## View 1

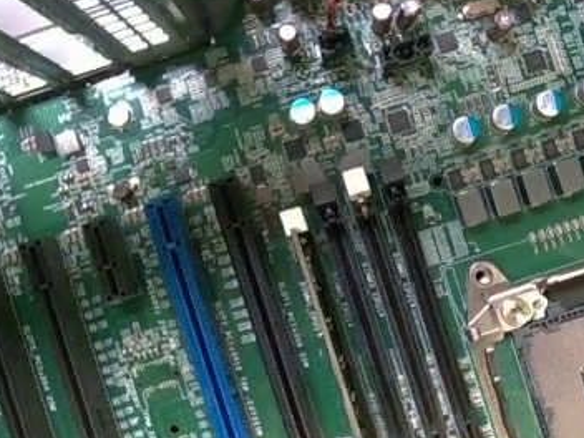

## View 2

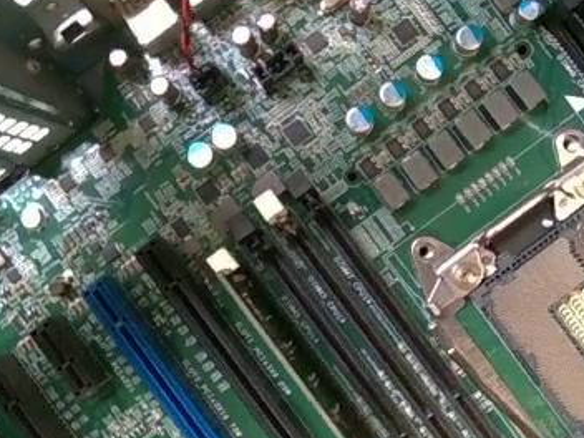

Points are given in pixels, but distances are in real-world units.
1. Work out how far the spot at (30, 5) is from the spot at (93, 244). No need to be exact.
3 inches
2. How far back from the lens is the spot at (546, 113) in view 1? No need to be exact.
8 inches
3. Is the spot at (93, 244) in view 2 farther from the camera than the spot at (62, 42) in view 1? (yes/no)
Yes
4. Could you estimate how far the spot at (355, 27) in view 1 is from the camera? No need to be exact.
8 inches
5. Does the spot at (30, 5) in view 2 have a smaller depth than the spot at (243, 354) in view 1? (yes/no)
Yes
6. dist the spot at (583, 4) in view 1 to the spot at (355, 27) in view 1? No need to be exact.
3 inches
